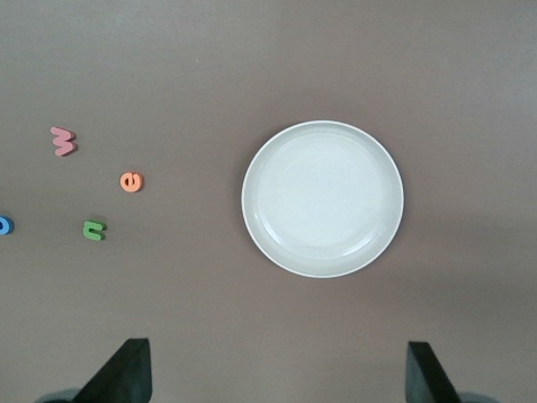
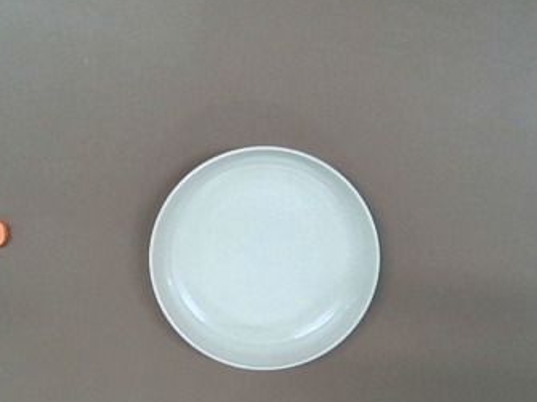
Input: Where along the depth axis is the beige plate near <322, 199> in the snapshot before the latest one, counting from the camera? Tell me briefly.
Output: 555 mm.
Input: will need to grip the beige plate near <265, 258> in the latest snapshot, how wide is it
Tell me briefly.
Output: Probably around 198 mm.
